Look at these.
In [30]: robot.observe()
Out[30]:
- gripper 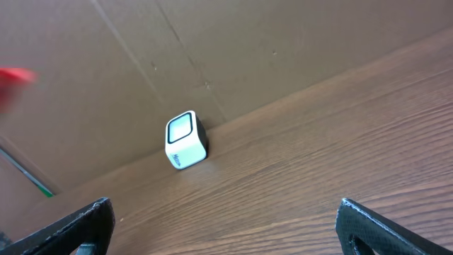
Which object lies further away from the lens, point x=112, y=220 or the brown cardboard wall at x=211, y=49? the brown cardboard wall at x=211, y=49
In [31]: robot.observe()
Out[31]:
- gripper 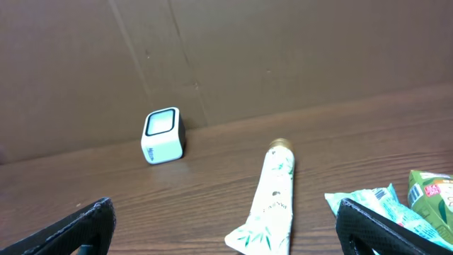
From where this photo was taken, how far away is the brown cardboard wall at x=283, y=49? 56.1 cm
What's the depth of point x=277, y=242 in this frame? 25.5 cm
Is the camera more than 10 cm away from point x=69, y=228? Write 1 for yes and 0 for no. 0
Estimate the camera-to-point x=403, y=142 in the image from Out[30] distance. 31.1 cm
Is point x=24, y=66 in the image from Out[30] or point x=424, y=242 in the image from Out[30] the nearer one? point x=424, y=242 in the image from Out[30]
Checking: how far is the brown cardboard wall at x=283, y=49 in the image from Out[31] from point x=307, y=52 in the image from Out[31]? 5.7 cm
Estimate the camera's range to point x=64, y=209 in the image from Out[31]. 46.2 cm
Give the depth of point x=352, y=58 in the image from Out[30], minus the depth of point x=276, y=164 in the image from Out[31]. 20.7 cm
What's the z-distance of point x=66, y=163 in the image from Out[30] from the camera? 85.1 cm
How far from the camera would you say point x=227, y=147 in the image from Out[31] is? 52.5 cm
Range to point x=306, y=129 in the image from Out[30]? 44.8 cm
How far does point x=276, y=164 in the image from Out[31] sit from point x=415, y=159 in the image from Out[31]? 21.2 cm
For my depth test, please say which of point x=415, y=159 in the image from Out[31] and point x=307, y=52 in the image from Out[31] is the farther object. point x=307, y=52 in the image from Out[31]
